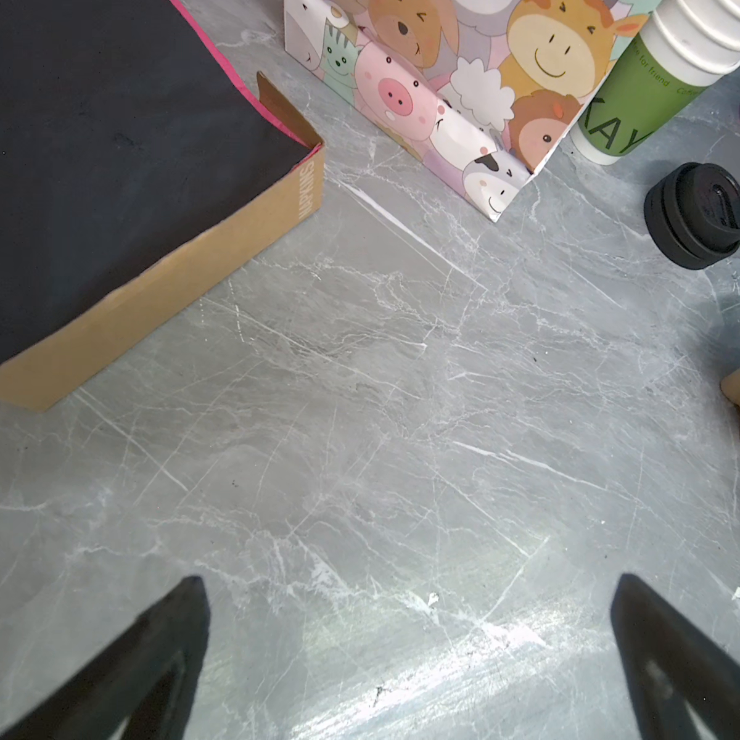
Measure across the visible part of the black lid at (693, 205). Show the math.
Actual size ≈ 8.6 cm
Opposite edges: (675, 169), (720, 259)
Size in pixels = √((720 − 675)² + (259 − 169)²) = 101 px
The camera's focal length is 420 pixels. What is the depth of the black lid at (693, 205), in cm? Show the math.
Depth = focal length × actual size / size in pixels = 420 × 8.6 / 101 = 35.8 cm
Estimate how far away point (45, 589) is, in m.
0.21
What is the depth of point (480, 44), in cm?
23.5
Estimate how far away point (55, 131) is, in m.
0.22
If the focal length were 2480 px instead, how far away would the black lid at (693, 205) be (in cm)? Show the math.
Depth = focal length × actual size / size in pixels = 2480 × 8.6 / 101 = 211.2 cm
